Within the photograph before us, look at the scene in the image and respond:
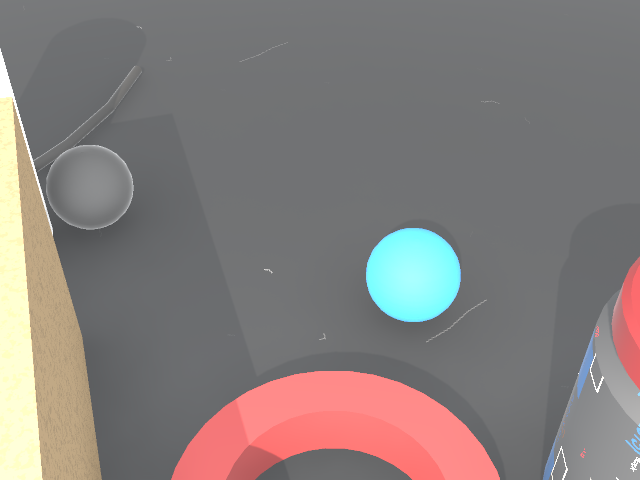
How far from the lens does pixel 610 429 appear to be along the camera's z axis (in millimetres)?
231

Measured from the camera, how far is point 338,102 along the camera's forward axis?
480mm

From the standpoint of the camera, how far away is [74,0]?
1.865ft

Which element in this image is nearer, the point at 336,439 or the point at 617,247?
the point at 336,439

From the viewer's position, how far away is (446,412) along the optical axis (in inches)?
11.63

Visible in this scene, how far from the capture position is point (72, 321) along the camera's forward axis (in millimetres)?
319

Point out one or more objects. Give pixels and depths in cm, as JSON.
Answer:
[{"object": "ball", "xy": [413, 275], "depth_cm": 33.1}]

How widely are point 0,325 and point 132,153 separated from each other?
0.26m

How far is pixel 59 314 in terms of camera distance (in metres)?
0.27

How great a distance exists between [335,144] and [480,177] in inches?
3.15

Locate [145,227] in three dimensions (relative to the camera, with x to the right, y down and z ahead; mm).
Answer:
(-84, -6, 401)

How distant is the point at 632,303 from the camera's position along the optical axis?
0.22 meters

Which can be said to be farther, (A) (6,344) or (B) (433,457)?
(B) (433,457)

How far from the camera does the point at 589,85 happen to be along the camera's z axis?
0.49 metres

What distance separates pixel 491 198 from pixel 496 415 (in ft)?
0.43

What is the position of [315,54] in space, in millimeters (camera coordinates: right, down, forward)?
(-3, -116, 519)

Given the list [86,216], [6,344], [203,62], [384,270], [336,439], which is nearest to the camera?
[6,344]

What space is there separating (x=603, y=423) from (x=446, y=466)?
2.53 inches
